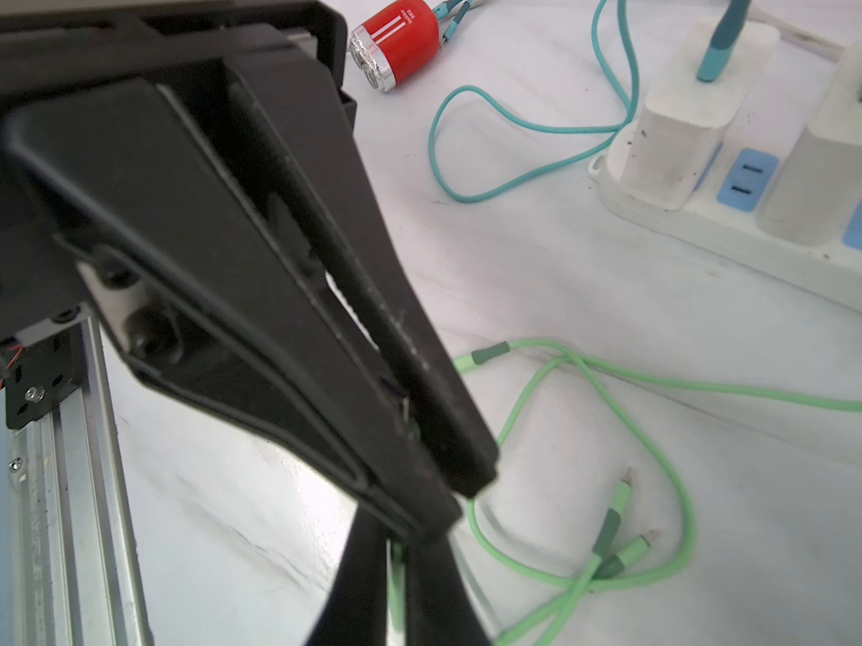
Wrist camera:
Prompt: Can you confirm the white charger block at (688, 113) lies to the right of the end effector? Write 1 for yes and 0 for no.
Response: 1

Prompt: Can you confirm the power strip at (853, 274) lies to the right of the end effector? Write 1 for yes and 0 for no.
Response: 1

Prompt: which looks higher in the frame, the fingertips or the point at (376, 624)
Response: the fingertips

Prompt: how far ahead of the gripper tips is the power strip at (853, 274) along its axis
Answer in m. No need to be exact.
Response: ~0.09 meters

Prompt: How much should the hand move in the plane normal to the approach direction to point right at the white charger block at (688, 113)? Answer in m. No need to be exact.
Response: right: 0.12 meters; up: 0.07 meters

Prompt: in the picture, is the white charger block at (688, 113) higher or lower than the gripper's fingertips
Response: higher

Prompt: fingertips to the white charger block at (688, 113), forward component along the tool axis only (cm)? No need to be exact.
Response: ~11 centimeters

